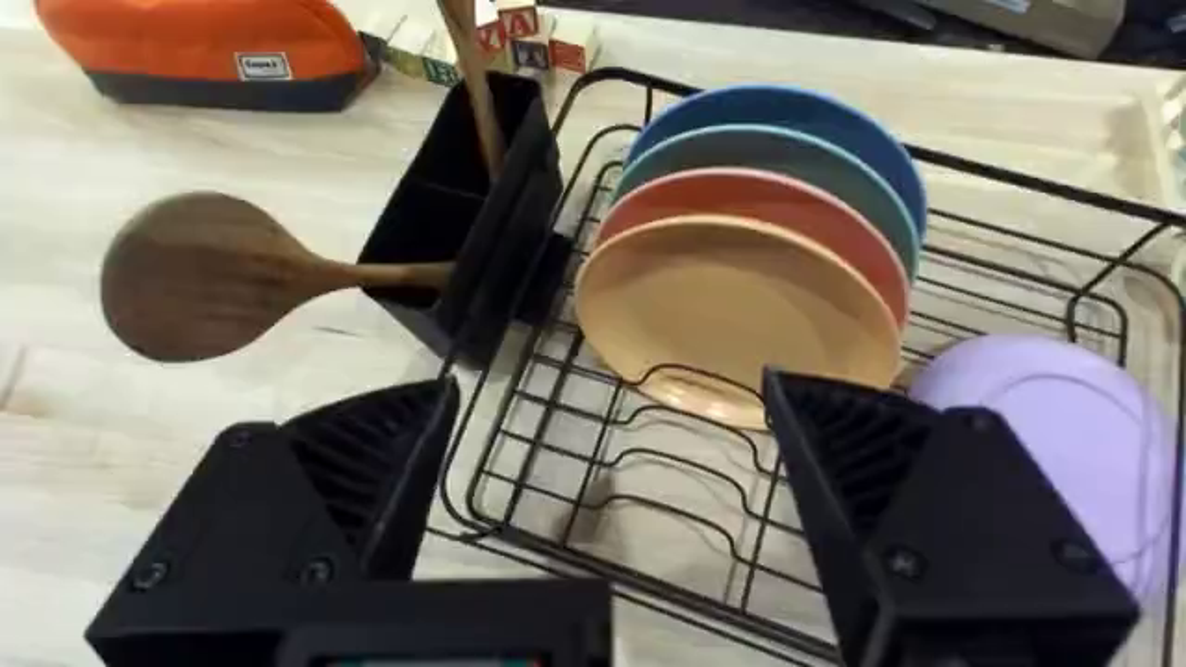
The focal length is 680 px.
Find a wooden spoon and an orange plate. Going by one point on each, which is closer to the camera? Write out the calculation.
Wooden spoon: at (208, 269), depth: about 27.8 cm
Orange plate: at (714, 293), depth: about 37.4 cm
Depths: 27.8 < 37.4
Closer to the camera: wooden spoon
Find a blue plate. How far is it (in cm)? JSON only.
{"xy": [788, 108], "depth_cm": 33.4}
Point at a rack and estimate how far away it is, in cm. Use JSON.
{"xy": [697, 547], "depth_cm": 41.7}
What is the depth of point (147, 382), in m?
0.466
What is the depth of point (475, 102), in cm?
39.3
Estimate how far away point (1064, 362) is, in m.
0.413
